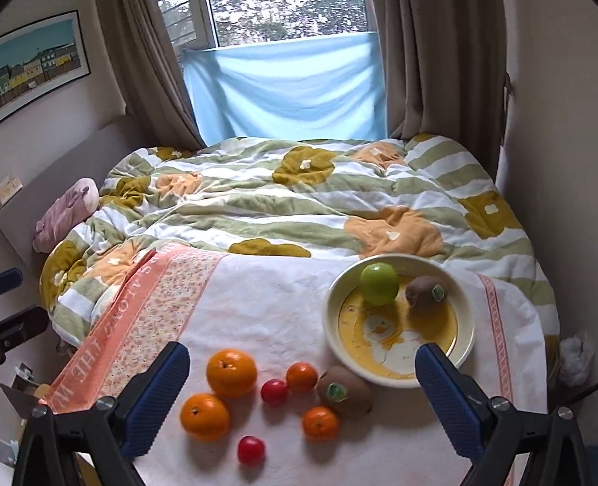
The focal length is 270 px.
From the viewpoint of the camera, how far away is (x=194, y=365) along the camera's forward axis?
322mm

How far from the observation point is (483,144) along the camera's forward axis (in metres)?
1.08

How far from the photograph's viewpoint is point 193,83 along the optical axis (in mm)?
1399

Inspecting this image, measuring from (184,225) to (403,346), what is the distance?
870 mm

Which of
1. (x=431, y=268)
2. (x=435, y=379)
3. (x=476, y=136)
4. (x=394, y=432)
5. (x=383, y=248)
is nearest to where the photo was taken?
(x=435, y=379)

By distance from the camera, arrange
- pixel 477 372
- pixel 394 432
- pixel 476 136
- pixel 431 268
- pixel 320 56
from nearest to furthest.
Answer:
1. pixel 394 432
2. pixel 477 372
3. pixel 431 268
4. pixel 476 136
5. pixel 320 56

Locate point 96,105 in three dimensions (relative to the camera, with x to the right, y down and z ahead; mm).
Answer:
(-1220, -877, 1154)

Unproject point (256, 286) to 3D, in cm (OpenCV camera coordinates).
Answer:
(-6.6, 6.8, 41.7)

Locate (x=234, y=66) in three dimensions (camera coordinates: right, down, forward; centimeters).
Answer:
(-36.8, -103.4, 131.2)

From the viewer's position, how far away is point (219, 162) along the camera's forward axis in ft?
4.24

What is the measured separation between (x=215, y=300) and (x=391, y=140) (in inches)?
44.57

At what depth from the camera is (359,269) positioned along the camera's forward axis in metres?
0.38

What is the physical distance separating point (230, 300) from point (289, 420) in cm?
20.7

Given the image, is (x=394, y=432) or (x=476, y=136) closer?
(x=394, y=432)

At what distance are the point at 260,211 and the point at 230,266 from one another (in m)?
0.47

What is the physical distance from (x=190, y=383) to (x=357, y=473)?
23.6cm

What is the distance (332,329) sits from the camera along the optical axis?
31.1 cm

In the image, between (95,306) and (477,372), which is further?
(95,306)

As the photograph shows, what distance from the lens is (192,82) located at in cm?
139.7

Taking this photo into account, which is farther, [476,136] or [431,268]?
[476,136]

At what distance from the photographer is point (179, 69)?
1244 millimetres

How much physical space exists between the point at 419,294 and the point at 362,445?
0.632ft

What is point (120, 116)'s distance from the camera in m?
1.32
